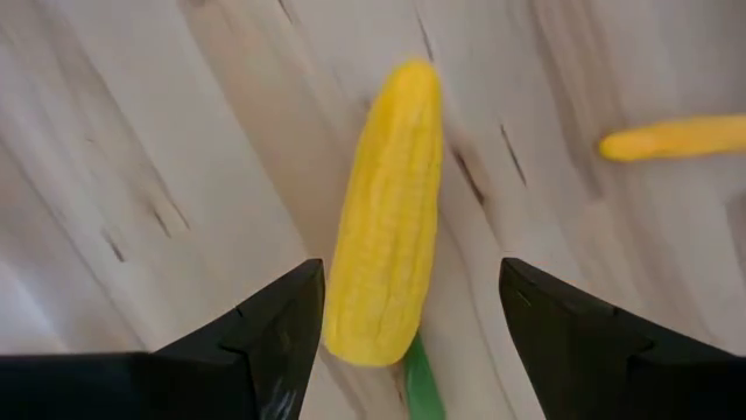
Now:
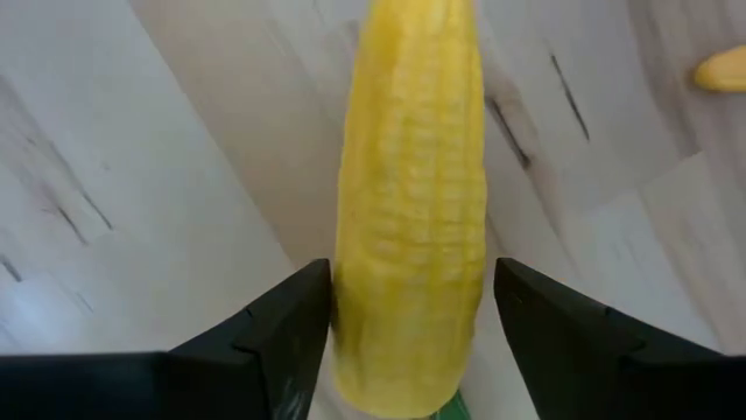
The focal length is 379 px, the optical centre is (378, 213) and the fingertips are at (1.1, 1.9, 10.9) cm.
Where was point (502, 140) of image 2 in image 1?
[465, 184]
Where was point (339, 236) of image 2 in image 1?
[338, 246]
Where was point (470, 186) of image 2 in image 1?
[425, 222]
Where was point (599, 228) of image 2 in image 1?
[532, 248]
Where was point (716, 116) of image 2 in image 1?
[614, 174]
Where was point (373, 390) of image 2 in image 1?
[347, 343]
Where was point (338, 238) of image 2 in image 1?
[337, 248]
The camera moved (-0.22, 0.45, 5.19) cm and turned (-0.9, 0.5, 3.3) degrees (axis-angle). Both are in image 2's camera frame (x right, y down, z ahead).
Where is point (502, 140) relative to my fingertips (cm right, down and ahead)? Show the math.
Same point in image 1: (465, 184)
Lens distortion: small
Corrected for the turn = (465, 184) rotated by (0.9, -0.5, -3.3) degrees = (460, 173)
Disparity in x = 460 - 502 = -42 px
Pixels from centre = 460 - 378 = 82 px
Depth = (focal length · move right - pixels from centre · move ahead) / disparity = (379 · (-0.22) - 82 · 5.19) / (-42) = (-83.38 - 425.58) / (-42) = -508.96 / (-42) = 12.1 cm
Right of the camera = (x - centre x) · depth / focal length = (502 - 378) · 12.1 / 379 = 4.0 cm
Down from the camera = (y - centre y) · depth / focal length = (140 - 213) · 12.1 / 379 = -2.3 cm
Offset = (right, down, depth) - fingertips = (4.0, -2.3, 12.1) - (1.1, 1.9, 10.9) = (2.9, -4.2, 1.2) cm
Between the fingers? no
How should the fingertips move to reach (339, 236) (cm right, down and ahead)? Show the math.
Same point in image 1: (338, 246)
Lens distortion: small
Corrected for the turn = (338, 246) rotated by (0.9, -0.5, -3.3) degrees = (337, 242)
Disparity in y = 242 - 236 = 6 px, too small to triangulate
Estimated depth ≈ 9.7 cm
Right of the camera = (x - centre x) · depth / focal length = (339 - 378) · 9.7 / 379 = -1.0 cm
Down from the camera = (y - centre y) · depth / focal length = (236 - 213) · 9.7 / 379 = 0.6 cm
Offset = (right, down, depth) - fingertips = (-1.0, 0.6, 9.7) - (1.1, 1.9, 10.9) = (-2.1, -1.3, -1.2) cm
Between the fingers? maybe
